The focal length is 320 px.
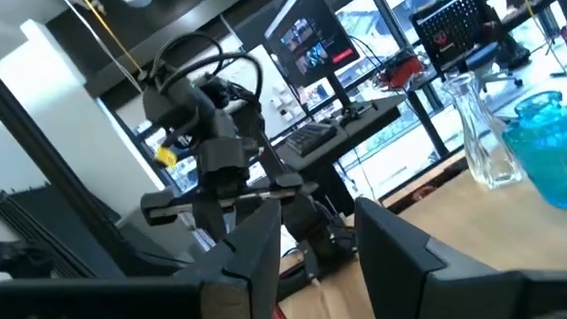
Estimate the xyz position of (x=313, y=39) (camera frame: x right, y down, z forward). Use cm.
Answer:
(11.4, -45.4, 118.4)

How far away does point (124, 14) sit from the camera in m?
3.287

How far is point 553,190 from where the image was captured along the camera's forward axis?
0.265 m

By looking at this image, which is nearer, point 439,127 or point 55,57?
point 439,127

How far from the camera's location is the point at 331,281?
644 mm

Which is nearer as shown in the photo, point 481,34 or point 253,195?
point 253,195

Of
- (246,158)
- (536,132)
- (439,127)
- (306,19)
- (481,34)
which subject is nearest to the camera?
(536,132)

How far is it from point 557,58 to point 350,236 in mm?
3344

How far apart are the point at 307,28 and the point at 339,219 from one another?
74.2 centimetres

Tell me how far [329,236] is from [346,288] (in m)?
0.120

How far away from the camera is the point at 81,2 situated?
3248 mm

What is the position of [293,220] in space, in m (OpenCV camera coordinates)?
(0.020, 0.125, 0.652)

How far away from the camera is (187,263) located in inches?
28.41

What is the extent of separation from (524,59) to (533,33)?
255mm

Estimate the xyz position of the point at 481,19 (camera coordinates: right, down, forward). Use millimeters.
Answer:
(1323, -931, 2055)

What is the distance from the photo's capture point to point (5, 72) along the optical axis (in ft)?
10.727

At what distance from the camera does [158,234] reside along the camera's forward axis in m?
1.896

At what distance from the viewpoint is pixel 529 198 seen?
310 millimetres

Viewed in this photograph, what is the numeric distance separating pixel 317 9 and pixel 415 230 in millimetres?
1131

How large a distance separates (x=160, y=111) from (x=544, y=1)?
291.3 cm

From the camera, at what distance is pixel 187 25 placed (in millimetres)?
3323

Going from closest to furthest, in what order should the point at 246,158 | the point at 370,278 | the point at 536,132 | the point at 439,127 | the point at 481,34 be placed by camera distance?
the point at 370,278 → the point at 536,132 → the point at 246,158 → the point at 481,34 → the point at 439,127
